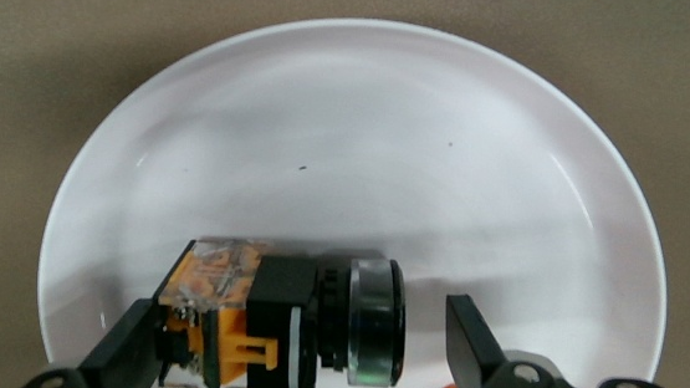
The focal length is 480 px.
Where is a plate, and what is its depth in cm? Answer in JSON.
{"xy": [395, 139], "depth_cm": 14.4}
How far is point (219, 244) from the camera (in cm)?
15.3
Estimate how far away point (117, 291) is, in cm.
15.7
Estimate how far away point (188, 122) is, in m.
0.141
